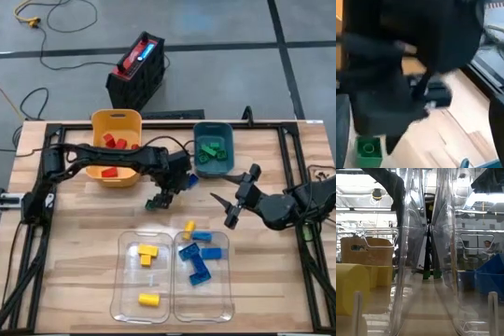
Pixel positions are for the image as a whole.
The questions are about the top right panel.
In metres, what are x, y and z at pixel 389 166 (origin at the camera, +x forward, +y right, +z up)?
(0.368, -0.039, -0.102)

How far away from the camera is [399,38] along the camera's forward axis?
22.0 centimetres

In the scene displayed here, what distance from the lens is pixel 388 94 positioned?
230 mm

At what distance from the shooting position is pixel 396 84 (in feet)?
0.772

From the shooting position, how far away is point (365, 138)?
0.359 m

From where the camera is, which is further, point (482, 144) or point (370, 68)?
point (482, 144)

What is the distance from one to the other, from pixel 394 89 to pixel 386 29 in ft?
0.159

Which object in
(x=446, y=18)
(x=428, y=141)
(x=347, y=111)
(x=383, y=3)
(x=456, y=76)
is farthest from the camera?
(x=456, y=76)

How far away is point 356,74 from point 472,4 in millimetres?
103

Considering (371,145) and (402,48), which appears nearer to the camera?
(402,48)

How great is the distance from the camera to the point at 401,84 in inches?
9.35

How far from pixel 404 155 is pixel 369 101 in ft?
0.603

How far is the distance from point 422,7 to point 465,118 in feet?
1.010

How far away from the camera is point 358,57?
0.229 m

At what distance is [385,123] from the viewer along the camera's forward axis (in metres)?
0.223

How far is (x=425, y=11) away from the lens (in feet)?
0.643

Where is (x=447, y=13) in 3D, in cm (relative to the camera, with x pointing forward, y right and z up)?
(19.0, 1.8, 4.6)
